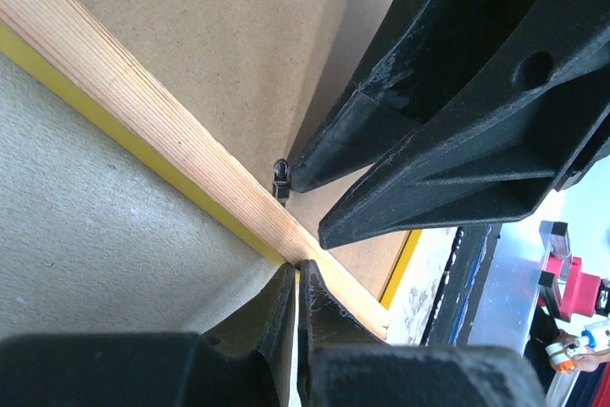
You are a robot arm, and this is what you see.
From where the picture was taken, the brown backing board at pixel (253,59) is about 134 mm away.
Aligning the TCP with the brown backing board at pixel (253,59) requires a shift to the left.
